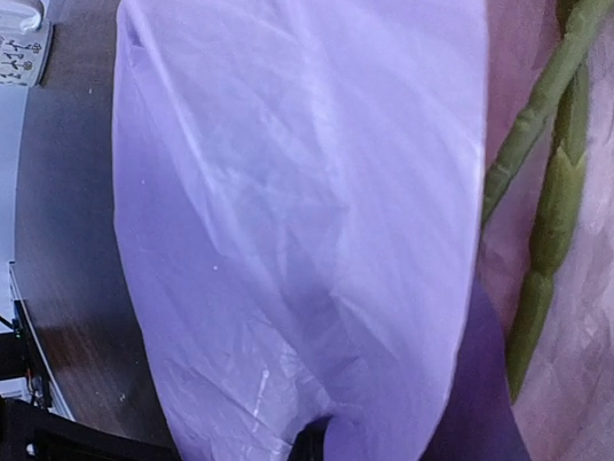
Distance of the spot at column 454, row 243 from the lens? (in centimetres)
7.0 centimetres
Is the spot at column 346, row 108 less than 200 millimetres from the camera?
yep
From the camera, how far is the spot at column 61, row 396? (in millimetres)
319 millimetres
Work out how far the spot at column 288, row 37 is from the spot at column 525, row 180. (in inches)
2.9 inches
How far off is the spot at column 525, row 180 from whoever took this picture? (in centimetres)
6.3 centimetres
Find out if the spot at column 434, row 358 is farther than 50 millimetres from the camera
yep
